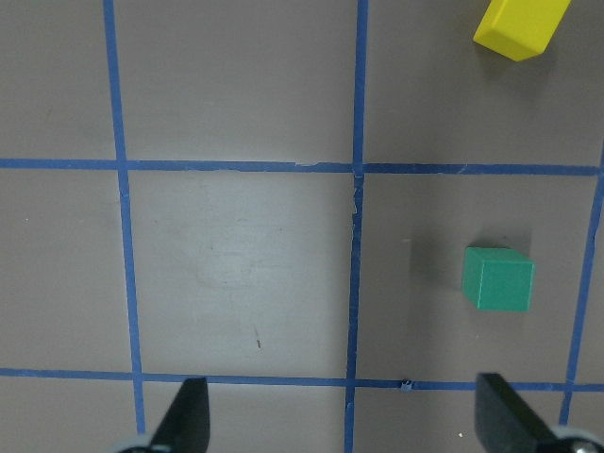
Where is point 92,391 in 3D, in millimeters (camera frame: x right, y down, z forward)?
(-243, 187, 503)

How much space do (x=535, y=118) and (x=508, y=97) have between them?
0.034 metres

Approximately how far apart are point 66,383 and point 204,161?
306 millimetres

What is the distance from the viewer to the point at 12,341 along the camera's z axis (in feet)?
1.615

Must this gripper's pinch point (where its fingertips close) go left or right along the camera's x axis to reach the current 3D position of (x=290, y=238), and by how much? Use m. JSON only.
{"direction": "left", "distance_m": 0.027}

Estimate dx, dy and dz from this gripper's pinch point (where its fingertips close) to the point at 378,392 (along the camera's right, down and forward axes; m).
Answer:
(0.071, 0.126, 0.331)

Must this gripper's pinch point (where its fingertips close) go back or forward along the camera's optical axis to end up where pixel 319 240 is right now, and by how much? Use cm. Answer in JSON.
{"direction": "forward", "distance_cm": 29.5}

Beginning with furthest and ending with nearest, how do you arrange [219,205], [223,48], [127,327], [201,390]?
[127,327] → [219,205] → [223,48] → [201,390]

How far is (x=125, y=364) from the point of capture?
0.494 m

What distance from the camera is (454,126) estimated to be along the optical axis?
1.401 feet

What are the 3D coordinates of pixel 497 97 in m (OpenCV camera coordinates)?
(0.186, -0.125, 0.420)

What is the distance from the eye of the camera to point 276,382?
1.618 ft

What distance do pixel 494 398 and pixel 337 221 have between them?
0.327m

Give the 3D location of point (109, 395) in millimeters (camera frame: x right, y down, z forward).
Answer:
(-225, 193, 503)

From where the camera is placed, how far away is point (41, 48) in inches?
16.67

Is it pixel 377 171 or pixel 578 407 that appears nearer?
pixel 377 171

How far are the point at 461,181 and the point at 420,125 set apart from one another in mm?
70

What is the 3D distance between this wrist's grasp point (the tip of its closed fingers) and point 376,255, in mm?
305

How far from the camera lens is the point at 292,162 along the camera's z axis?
0.439 metres

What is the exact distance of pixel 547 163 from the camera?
432 millimetres

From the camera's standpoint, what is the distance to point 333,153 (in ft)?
1.431

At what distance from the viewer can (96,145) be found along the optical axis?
442 millimetres

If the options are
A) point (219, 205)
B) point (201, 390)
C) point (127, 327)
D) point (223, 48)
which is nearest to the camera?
point (201, 390)

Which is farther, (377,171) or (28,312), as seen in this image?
(28,312)

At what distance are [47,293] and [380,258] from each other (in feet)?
1.194

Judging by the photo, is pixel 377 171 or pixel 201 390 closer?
pixel 201 390

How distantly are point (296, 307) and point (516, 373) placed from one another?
25.3 cm
